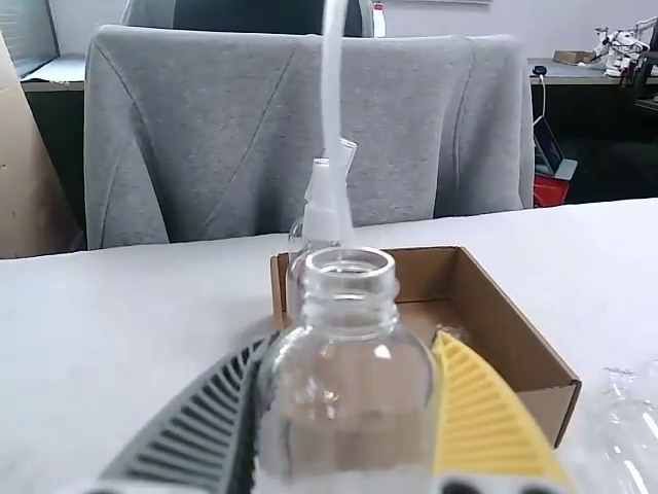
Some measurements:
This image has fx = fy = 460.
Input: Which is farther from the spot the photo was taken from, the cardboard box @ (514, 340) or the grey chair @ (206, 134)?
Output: The grey chair, it's more distant.
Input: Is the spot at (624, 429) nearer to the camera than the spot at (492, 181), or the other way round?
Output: I'd say the spot at (624, 429).
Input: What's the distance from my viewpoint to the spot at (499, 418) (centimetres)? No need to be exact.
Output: It's 9 cm away.
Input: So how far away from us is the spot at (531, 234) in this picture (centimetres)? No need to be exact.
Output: It's roughly 49 cm from the lens.
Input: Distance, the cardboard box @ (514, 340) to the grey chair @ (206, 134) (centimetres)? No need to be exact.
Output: Approximately 34 cm.
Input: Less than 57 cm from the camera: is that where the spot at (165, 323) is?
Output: Yes.
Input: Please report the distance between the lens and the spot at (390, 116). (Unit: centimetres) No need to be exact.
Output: Estimated at 49 cm.
